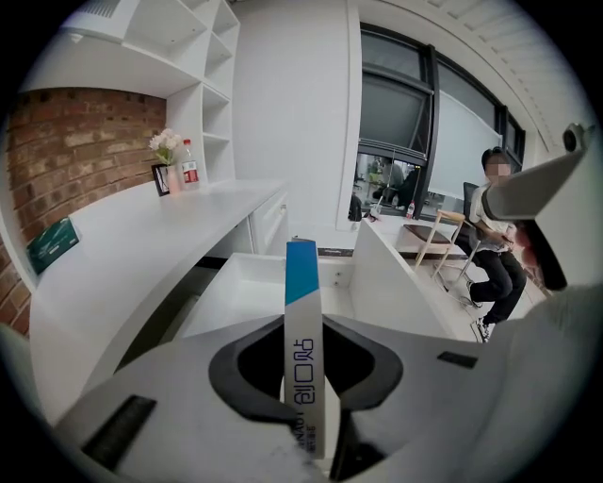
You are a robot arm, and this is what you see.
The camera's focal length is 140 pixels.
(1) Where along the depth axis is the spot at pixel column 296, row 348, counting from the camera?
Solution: Close to 2.9 inches.
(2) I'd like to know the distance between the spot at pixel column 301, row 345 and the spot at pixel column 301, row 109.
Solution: My estimate is 50.5 inches.
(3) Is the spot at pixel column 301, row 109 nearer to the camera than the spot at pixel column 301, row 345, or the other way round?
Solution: Closer: the spot at pixel column 301, row 345
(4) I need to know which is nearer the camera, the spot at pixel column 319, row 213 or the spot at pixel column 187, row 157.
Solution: The spot at pixel column 187, row 157, it seems.
